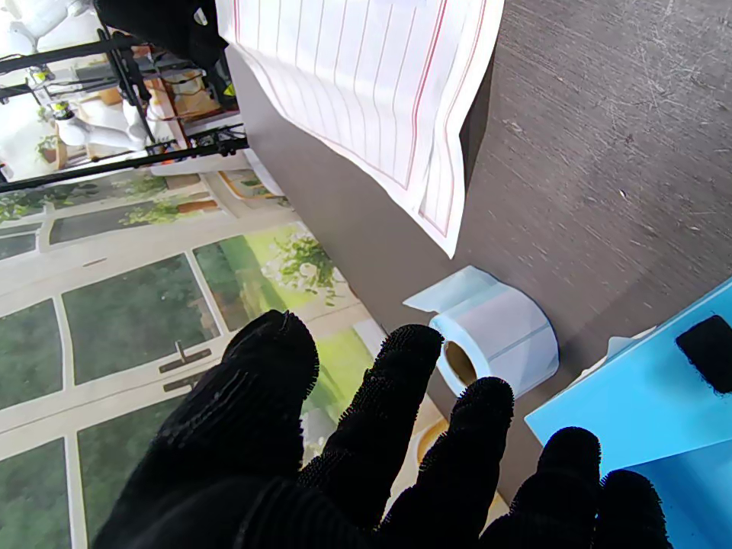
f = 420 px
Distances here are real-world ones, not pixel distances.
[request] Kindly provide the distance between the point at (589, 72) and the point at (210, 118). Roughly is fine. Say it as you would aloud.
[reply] two hundred seventy-two centimetres
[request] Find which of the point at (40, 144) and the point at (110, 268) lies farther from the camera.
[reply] the point at (40, 144)
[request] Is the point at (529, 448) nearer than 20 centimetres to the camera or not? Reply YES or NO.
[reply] NO
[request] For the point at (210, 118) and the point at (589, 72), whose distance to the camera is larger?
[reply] the point at (210, 118)
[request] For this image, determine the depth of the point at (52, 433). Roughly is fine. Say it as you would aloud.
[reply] fifty-three centimetres
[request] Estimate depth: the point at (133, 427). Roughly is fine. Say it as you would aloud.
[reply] fifty-three centimetres
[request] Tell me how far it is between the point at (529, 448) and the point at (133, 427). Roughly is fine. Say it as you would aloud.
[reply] forty-seven centimetres
